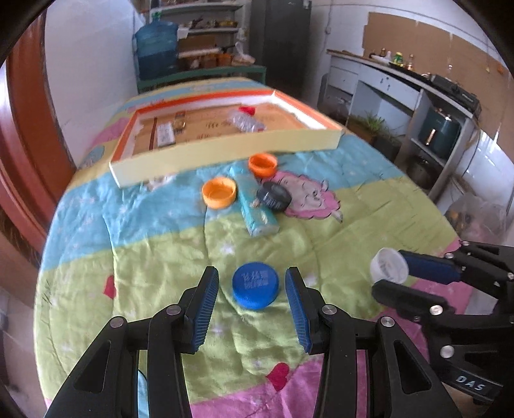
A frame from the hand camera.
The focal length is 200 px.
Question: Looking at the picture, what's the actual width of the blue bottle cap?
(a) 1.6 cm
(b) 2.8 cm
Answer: (b) 2.8 cm

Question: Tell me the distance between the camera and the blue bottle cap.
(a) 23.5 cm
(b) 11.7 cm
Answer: (b) 11.7 cm

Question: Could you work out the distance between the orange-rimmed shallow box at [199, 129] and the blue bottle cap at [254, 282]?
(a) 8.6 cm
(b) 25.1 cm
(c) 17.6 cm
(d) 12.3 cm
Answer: (b) 25.1 cm

